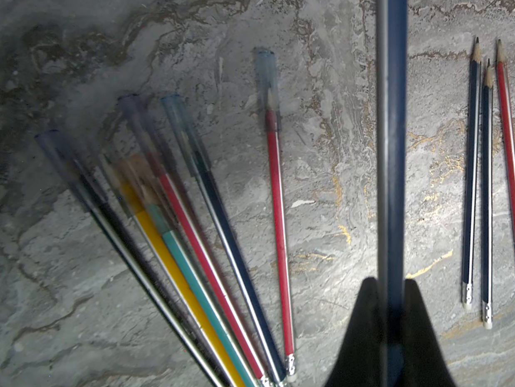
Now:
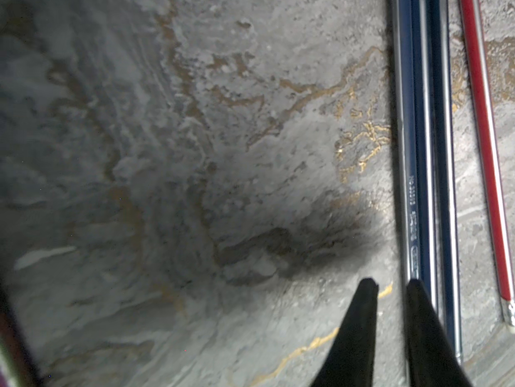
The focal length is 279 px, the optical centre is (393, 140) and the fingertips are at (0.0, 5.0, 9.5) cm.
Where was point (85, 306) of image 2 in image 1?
[312, 230]
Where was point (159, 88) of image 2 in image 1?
[358, 133]
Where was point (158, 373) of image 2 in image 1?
[334, 274]
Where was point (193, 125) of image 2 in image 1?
[368, 150]
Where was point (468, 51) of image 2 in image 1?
[503, 122]
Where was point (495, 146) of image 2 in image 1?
out of view
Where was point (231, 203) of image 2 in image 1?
[378, 190]
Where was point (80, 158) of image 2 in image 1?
[324, 160]
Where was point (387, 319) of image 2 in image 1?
[448, 272]
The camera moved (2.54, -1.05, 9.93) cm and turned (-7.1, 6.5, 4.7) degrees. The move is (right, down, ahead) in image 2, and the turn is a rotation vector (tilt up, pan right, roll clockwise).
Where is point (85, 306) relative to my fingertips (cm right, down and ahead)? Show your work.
Same point in image 1: (312, 230)
Lens distortion: small
Without the rotation = (312, 230) rotated by (7.1, -6.5, -4.7) degrees = (286, 203)
Disparity in x = 286 - 85 = 201 px
Pixels from centre = 286 - 393 = -107 px
Depth = (focal length * move right - pixels from centre * move ahead) / disparity = (279 * 2.54 - (-107) * 9.93) / 201 = (708.66 - (-1062.51)) / 201 = 1771.17 / 201 = 8.8 cm
Right of the camera ≈ -9.7 cm
Down from the camera ≈ 5.0 cm
Offset = (right, down, depth) - fingertips = (-9.7, 5.0, 8.8) - (0.0, 5.0, 9.5) = (-9.7, 0.0, -0.7) cm
Between the fingers? no
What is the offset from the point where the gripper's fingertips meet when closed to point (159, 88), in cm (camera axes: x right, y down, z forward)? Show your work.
Same point in image 1: (358, 133)
Lens distortion: small
Without the rotation = (358, 133) rotated by (7.1, -6.5, -4.7) degrees = (323, 102)
Disparity in x = 323 - 159 = 164 px
Pixels from centre = 323 - 393 = -70 px
Depth = (focal length * move right - pixels from centre * move ahead) / disparity = (279 * 2.54 - (-70) * 9.93) / 164 = (708.66 - (-695.1)) / 164 = 1403.76 / 164 = 8.6 cm
Right of the camera = (x - centre x) * depth / focal length = (159 - 393) * 8.6 / 279 = -7.2 cm
Down from the camera = (y - centre y) * depth / focal length = (88 - 140) * 8.6 / 279 = -1.6 cm
Offset = (right, down, depth) - fingertips = (-7.2, -1.6, 8.6) - (0.0, 5.0, 9.5) = (-7.2, -6.6, -0.9) cm
Between the fingers? no
